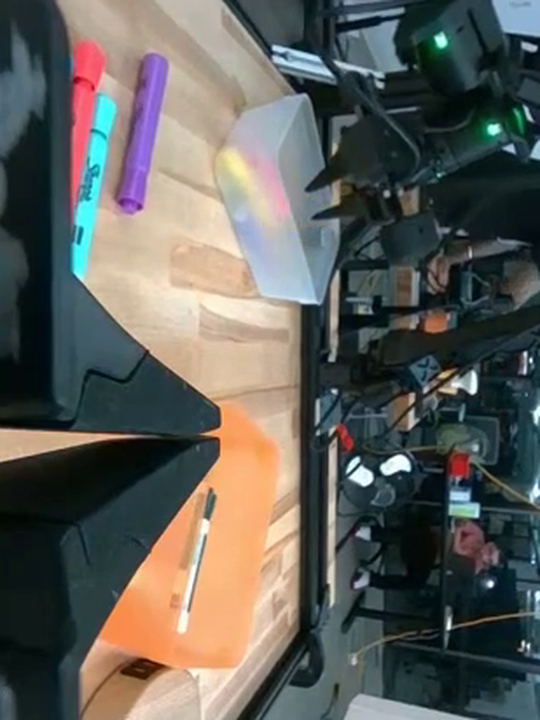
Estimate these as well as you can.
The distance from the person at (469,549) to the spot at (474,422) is 921 mm.
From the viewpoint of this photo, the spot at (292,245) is 557 mm away.
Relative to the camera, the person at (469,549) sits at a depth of 3758 mm.
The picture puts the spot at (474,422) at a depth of 4127 mm.
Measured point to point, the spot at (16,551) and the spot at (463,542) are 4167 mm apart.
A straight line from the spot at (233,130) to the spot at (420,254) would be 217 mm long.
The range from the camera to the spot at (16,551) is 54 mm.
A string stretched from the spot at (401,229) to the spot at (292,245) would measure 103 mm.
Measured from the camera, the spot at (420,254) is 541 mm away.
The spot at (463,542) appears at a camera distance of 3797 mm.
